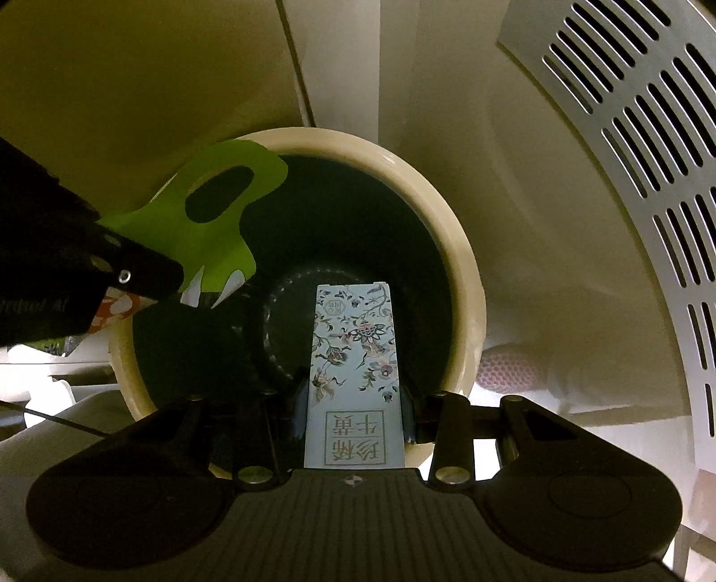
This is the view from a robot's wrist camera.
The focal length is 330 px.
> Find the perforated panel and give the pixel.
(627, 157)
> So how far away from us is point (584, 188) in this picture?
I'd estimate 11.8 cm.
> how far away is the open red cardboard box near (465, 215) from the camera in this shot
I can't find the open red cardboard box in this picture.
